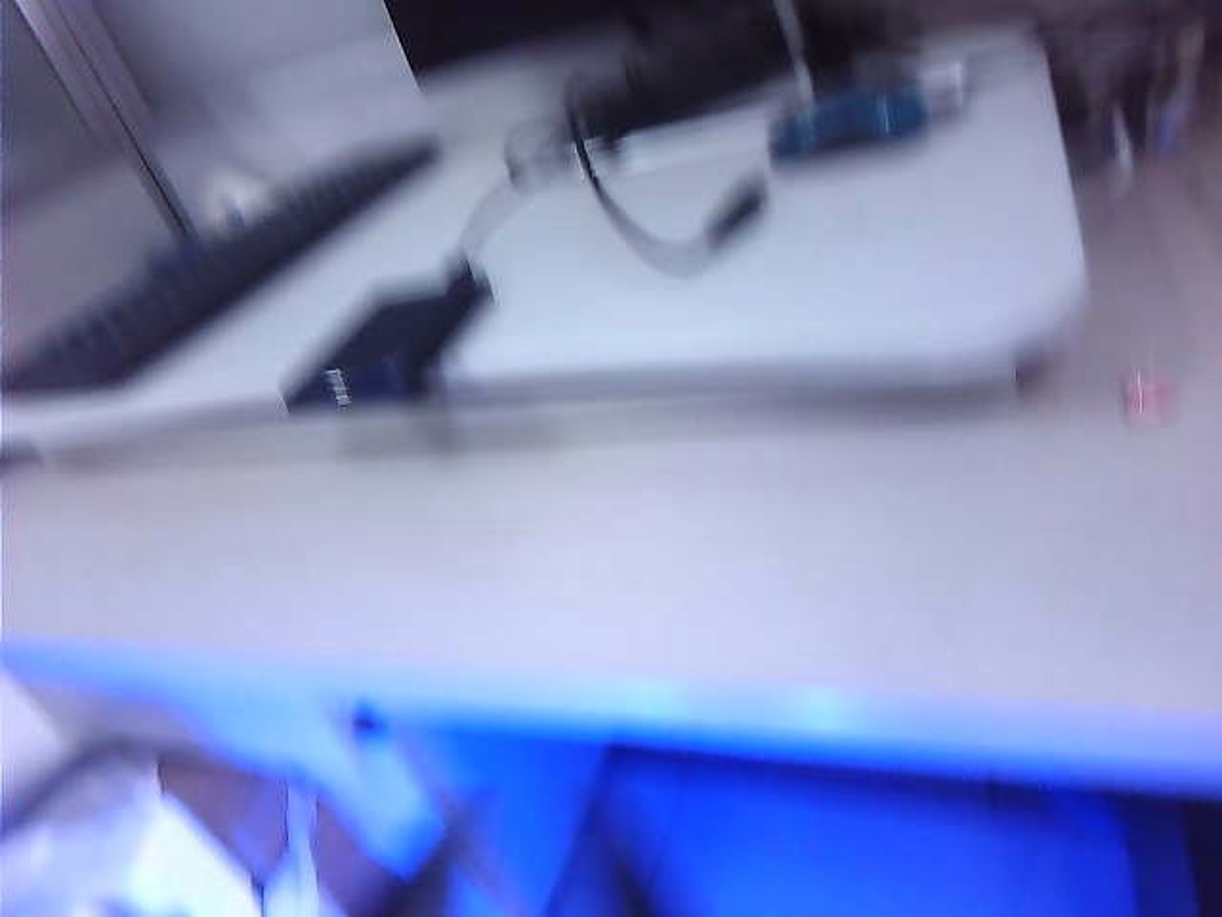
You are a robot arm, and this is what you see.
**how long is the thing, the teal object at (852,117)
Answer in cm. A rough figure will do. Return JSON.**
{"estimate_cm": 9}

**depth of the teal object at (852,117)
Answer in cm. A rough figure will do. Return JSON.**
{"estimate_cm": 50}

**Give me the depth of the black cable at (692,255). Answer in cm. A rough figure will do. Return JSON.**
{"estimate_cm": 48}

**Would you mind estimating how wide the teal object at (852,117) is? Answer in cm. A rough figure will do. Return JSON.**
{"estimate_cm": 3}

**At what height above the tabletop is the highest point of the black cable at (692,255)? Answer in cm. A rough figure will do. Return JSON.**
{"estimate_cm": 7}

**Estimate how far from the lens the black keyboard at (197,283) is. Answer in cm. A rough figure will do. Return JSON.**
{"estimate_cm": 66}

